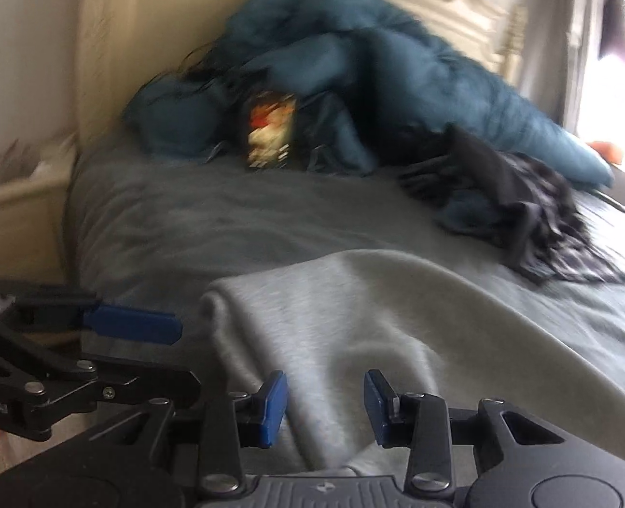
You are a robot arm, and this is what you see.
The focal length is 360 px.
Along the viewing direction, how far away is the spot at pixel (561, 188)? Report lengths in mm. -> 590 millimetres
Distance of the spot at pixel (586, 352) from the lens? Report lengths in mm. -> 287 millimetres
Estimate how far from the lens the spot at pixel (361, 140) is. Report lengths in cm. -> 69.7 centimetres
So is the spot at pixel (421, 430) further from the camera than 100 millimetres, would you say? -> Nope
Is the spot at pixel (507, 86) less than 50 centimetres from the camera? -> Nope
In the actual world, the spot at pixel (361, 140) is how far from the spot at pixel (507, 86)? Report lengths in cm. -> 58.7 centimetres
